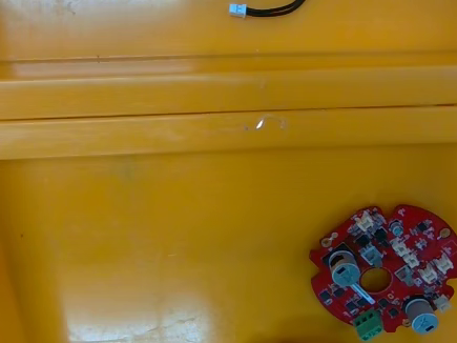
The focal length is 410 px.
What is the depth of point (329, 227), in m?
0.251
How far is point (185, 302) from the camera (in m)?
0.262
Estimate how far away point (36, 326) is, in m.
0.262
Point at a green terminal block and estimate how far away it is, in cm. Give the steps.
Location: (370, 324)
Edge pixels: (357, 330), (381, 319)
Size in the image = sqrt((381 - 357)^2 + (330 - 319)^2) = 26 px
Physical size ≈ 1.7 cm
Depth = focal length * physical size / size in the image = 410 * 1.7 / 26 = 26.8 cm
